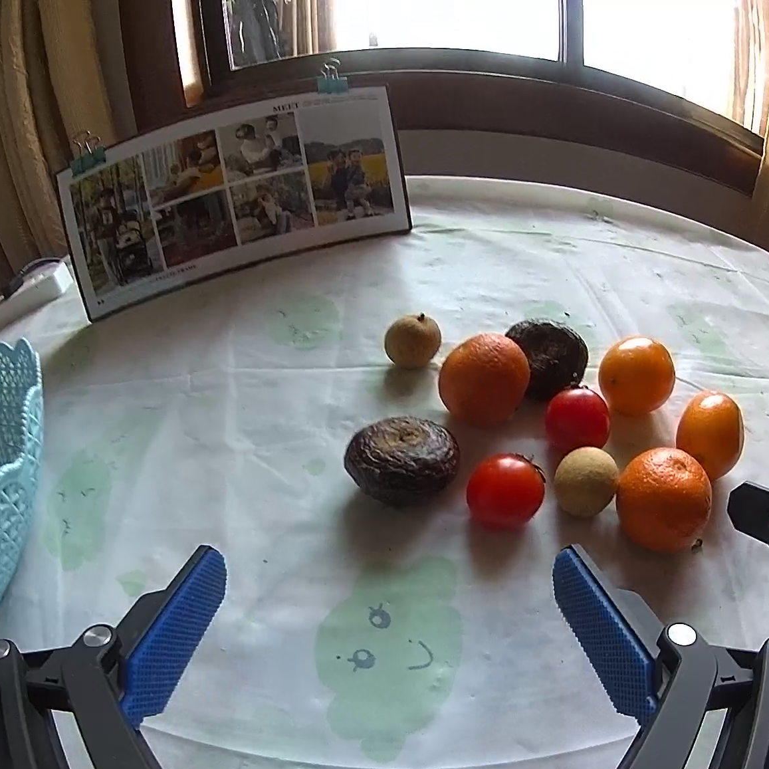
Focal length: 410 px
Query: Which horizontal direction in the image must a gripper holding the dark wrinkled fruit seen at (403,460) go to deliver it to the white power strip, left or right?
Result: Left.
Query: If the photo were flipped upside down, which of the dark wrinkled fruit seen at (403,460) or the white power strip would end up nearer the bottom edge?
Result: The white power strip.
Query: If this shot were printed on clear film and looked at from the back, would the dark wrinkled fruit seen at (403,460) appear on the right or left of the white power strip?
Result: Left.
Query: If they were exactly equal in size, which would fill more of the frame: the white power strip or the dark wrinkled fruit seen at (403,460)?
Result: The dark wrinkled fruit.
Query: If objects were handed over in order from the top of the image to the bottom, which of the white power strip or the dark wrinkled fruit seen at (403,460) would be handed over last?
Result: The dark wrinkled fruit.
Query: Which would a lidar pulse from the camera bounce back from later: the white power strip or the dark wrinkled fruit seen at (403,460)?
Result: The white power strip.
